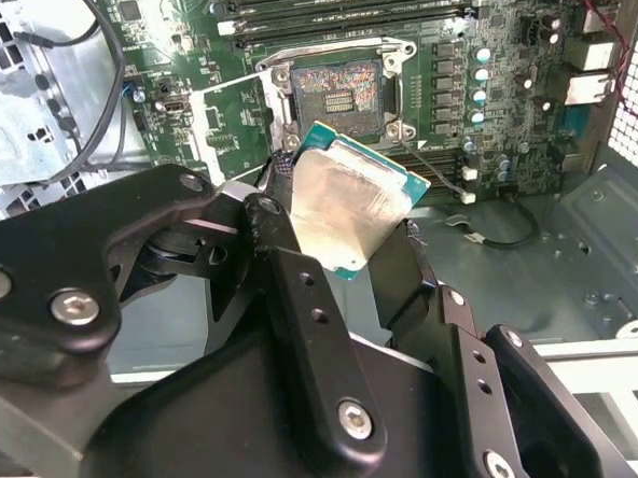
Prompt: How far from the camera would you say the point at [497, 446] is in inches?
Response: 2.8 inches.

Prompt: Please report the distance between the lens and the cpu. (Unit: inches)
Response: 5.7 inches.

